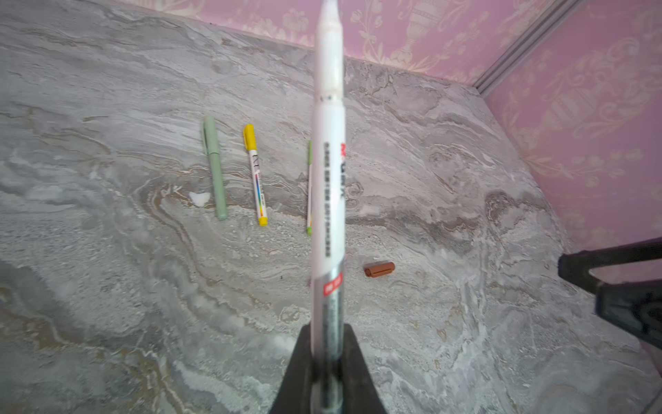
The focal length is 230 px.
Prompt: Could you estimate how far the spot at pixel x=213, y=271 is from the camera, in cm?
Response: I'd estimate 24.1 cm.

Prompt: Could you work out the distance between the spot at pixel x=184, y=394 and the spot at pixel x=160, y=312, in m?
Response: roughly 0.067 m

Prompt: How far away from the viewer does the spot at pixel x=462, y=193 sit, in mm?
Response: It's about 446 mm away.

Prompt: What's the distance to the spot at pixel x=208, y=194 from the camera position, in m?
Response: I'd say 0.274 m.

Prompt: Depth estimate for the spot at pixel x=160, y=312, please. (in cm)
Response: That's 21.2 cm.

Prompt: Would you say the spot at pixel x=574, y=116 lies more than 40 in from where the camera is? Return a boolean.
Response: false

